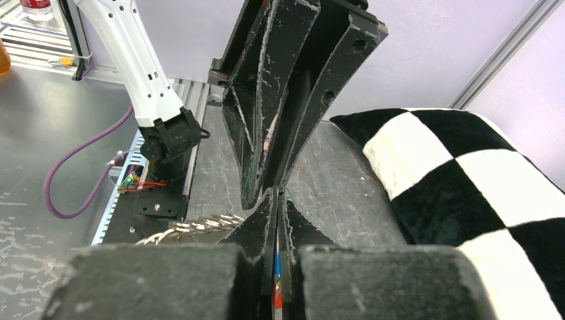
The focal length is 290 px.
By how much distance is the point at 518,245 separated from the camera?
0.42m

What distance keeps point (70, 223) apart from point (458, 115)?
76.8cm

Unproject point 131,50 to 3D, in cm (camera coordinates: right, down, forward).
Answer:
(-20.4, -15.1, 39.1)

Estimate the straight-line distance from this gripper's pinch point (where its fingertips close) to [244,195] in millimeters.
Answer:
37

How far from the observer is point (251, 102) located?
0.19 meters

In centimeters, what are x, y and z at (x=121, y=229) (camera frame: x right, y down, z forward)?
(-25.7, 11.0, 46.2)

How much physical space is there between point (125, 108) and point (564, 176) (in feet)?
3.09

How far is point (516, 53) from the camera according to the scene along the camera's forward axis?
0.70m

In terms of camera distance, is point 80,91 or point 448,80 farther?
point 448,80

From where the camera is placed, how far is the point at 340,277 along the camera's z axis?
31 millimetres

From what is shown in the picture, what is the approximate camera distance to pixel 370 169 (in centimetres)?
70.6

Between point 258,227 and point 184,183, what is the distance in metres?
0.48

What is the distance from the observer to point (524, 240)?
1.385ft

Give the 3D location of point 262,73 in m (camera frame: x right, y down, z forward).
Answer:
(-0.010, -0.045, 0.148)

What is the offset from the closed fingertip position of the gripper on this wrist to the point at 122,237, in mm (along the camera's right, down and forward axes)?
(-251, 104, 306)

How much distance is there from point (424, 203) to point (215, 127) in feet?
1.55

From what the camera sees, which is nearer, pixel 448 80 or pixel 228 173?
pixel 228 173

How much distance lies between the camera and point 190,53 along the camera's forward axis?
0.71 metres

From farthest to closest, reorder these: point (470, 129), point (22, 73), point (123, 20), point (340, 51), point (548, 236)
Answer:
point (22, 73), point (470, 129), point (548, 236), point (123, 20), point (340, 51)

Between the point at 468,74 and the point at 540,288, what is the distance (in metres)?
0.59

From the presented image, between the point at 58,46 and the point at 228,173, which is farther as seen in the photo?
the point at 58,46

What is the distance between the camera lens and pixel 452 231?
0.49 m

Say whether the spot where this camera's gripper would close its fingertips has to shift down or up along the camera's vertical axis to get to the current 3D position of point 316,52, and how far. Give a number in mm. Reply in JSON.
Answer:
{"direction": "up", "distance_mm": 75}

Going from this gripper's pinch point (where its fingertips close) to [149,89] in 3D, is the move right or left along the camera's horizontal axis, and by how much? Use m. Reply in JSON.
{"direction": "left", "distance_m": 0.188}

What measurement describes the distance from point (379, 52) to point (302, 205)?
0.44 meters

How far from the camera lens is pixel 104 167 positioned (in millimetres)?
533

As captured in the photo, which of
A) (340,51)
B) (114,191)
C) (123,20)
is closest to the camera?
(340,51)
